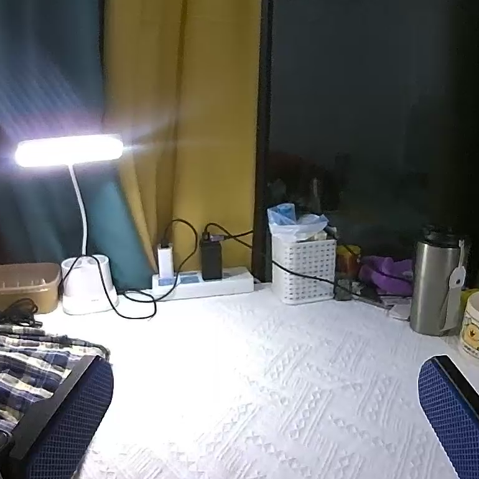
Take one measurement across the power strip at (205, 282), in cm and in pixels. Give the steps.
Real size ≈ 19.0 cm
Edge pixels: (150, 288), (253, 278)
Apparent size = √((253 − 150)² + (288 − 278)²) = 103 px
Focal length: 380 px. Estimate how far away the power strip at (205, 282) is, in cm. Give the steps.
Distance = focal length × real size / apparent size = 380 × 19.0 / 103 = 70.1 cm
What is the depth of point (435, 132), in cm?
67.6
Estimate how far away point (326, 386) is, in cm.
45.6
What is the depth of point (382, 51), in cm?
62.3
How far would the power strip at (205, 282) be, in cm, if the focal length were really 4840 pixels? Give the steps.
Distance = focal length × real size / apparent size = 4840 × 19.0 / 103 = 892.8 cm
